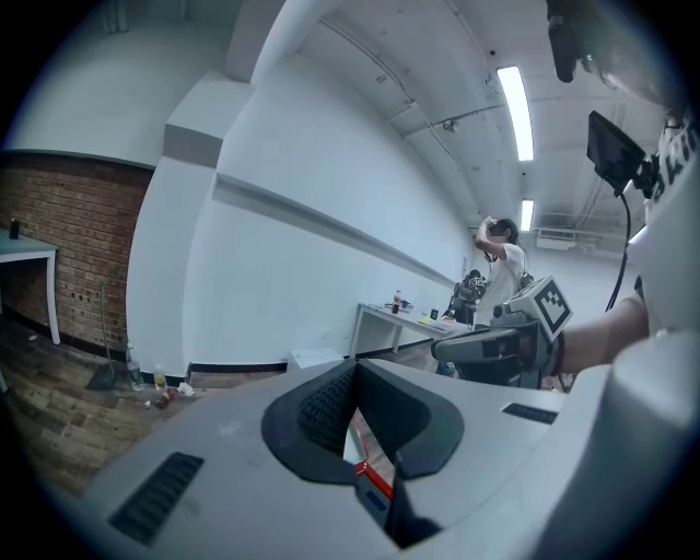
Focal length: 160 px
Prompt: From where the camera stands, is the spot at (348, 302) or the spot at (459, 174) closer?
Response: the spot at (348, 302)

Prompt: Please tell me the depth of the spot at (392, 175) as seen from the camera. Measure in m.
Response: approximately 1.77 m

Prompt: Say whether the spot at (445, 276) sits closer to the lens than the spot at (403, 305) does.
Response: no

Prompt: Compute the depth of the spot at (372, 268) in camera coordinates. Measure in m.
Response: approximately 1.94 m

Prompt: So how far is the spot at (445, 276) from the spot at (372, 268)? Measure in m.
Response: approximately 1.99 m

Prompt: Along the viewing direction, how far away is the spot at (314, 170)? Measure in m.
Response: approximately 1.20 m

